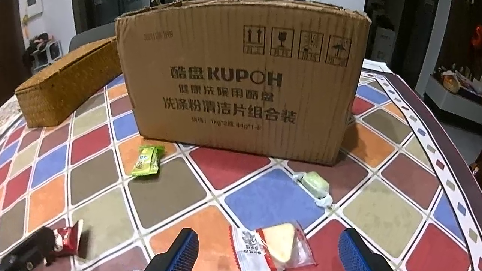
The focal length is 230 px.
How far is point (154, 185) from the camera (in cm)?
20.5
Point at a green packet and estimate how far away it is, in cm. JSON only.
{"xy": [147, 165], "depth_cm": 21.1}
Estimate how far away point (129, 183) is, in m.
0.205
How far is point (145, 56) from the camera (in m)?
0.175
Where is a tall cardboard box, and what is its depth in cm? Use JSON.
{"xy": [251, 75], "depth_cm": 17.8}
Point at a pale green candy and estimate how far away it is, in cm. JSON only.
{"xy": [318, 187], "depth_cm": 20.4}
